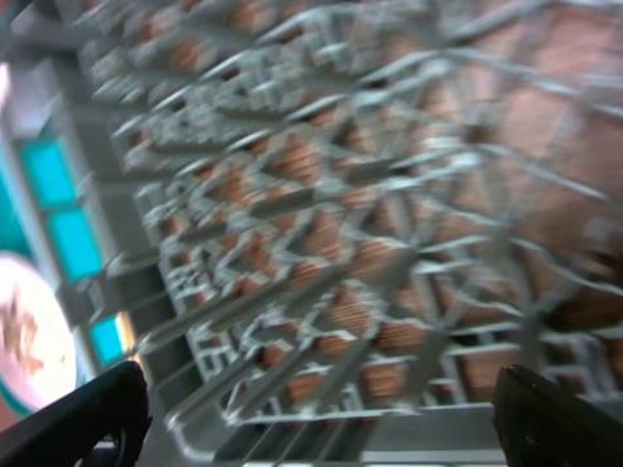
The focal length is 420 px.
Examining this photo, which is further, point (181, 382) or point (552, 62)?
point (181, 382)

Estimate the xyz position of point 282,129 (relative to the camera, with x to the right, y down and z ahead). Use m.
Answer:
(-0.018, -0.067, 0.269)

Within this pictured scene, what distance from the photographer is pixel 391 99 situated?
0.793 ft

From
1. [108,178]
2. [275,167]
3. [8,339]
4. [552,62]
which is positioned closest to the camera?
[552,62]

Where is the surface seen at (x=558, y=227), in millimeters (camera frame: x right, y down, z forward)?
(133, -3, 223)

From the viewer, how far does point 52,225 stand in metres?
0.29

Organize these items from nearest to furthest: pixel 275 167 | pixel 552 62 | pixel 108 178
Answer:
pixel 552 62
pixel 108 178
pixel 275 167

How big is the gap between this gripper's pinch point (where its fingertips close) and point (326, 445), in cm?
21.7

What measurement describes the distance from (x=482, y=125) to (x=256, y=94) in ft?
0.47

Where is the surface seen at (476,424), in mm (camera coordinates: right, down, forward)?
(94, 109, 236)

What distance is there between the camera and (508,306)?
0.765 feet

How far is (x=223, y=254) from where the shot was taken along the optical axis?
32.6cm

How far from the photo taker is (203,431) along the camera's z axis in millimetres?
341

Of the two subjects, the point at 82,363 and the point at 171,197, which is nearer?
the point at 82,363

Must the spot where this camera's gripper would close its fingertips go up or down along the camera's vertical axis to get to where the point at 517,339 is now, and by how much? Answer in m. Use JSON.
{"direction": "down", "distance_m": 0.025}

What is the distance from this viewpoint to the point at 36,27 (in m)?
0.32

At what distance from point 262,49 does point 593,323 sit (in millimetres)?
252

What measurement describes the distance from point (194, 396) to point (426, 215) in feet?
0.65

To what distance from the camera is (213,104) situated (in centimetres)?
29.9

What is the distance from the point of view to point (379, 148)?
0.25m

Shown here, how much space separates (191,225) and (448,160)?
203 millimetres

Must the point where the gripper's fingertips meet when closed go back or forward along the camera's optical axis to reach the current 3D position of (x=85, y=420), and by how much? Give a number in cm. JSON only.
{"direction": "back", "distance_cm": 2.3}

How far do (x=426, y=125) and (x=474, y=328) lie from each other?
122 mm

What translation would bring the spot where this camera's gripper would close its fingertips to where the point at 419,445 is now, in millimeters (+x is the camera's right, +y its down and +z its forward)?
(60, 86, 141)

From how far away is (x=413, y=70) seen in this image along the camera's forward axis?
0.23m

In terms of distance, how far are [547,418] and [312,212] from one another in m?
0.22

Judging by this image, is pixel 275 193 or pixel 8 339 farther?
pixel 8 339
